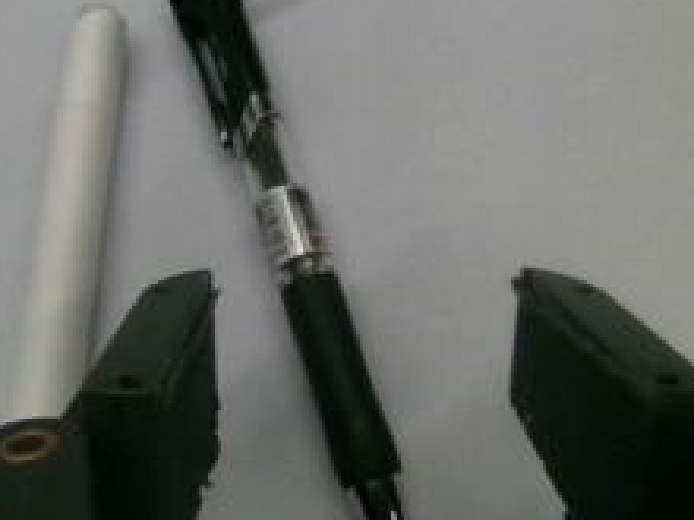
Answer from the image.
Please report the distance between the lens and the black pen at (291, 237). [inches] 5.2 inches
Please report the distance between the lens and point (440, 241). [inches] 5.6 inches
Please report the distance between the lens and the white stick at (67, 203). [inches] 5.2 inches
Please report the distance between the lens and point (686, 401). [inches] 2.7 inches
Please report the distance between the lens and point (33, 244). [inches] 5.5 inches
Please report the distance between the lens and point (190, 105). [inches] 6.0 inches
